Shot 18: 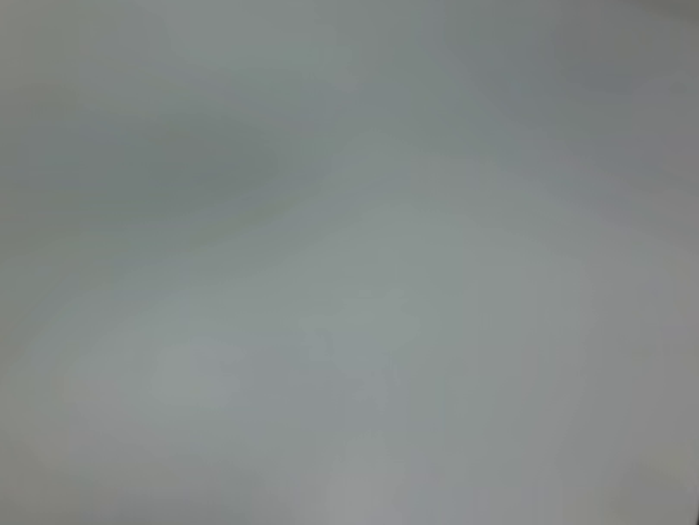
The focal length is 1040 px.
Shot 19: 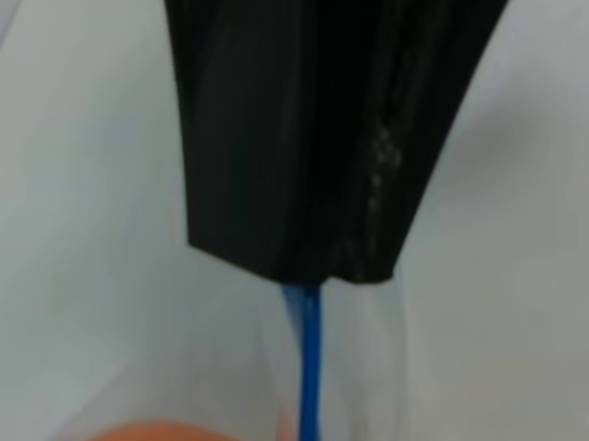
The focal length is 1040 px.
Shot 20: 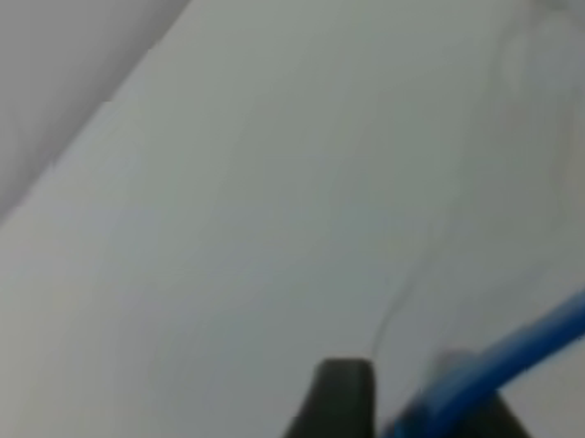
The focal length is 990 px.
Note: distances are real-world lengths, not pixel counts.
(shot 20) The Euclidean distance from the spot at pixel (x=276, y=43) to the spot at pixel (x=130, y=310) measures 0.11m.
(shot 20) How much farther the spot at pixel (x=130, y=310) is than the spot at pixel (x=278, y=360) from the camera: 0.07m.
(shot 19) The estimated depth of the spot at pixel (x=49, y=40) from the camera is 0.58m.
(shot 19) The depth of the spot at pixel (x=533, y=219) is 0.32m.
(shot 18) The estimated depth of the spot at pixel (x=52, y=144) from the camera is 0.44m.
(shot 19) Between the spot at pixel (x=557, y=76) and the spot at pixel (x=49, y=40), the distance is 0.33m.
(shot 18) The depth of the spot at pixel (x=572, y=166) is 0.44m.
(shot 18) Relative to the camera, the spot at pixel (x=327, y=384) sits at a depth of 0.39m.
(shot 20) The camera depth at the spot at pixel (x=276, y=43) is 0.37m.
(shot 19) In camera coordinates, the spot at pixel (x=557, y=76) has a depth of 0.34m.
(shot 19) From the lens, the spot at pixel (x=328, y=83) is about 0.13m away.
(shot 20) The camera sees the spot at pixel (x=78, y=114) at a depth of 0.46m.
